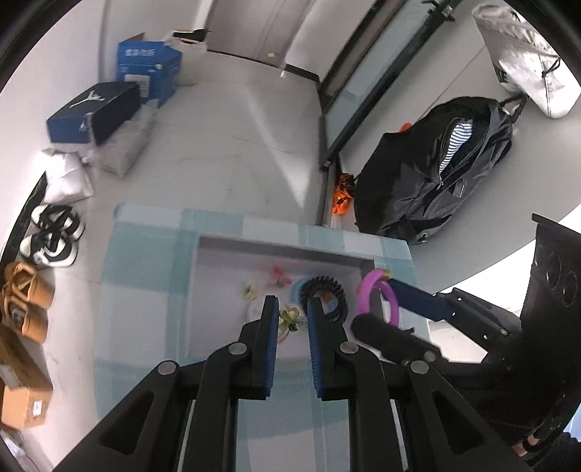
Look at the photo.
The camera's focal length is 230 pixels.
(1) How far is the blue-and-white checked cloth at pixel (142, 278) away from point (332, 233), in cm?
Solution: Looks like 24.4 cm.
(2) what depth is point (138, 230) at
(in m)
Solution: 0.211 m, roughly.
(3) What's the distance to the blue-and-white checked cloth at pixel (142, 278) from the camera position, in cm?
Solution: Maybe 19.1 cm.
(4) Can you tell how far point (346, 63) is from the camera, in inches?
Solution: Roughly 56.4 in.
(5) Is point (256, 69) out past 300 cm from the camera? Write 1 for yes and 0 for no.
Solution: 0
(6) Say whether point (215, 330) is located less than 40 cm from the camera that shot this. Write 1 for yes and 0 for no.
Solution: 1
